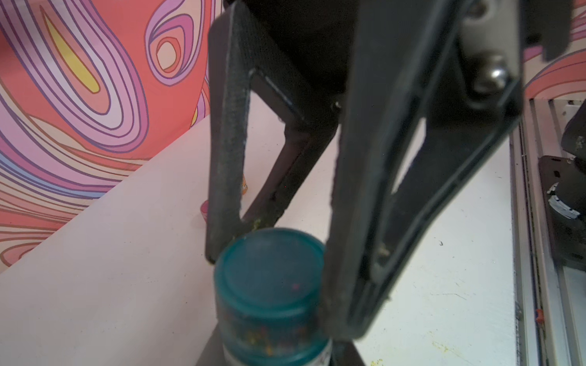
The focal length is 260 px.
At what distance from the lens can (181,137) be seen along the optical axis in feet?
2.235

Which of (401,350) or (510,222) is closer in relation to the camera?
(401,350)

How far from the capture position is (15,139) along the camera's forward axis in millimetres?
416

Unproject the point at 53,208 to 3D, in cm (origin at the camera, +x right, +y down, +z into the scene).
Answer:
(-46.8, 4.6, 47.9)

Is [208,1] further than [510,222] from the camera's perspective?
Yes

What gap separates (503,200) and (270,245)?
0.457 m

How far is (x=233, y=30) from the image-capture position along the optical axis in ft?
0.271

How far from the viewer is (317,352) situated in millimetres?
65

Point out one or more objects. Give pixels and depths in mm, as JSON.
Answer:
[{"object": "worktop", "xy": [61, 311], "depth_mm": 358}, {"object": "paint jar", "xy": [276, 363], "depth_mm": 62}]

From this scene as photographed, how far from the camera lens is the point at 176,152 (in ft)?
2.065

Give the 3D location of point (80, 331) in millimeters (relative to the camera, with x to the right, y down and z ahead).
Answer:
(-285, 186, 335)

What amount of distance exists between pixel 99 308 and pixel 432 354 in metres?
0.422

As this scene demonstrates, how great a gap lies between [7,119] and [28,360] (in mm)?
353

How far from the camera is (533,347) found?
28.3cm

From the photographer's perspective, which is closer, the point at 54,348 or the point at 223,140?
the point at 223,140

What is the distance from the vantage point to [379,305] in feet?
0.206

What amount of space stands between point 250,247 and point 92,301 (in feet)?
1.394

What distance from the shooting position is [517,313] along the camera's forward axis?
0.304m
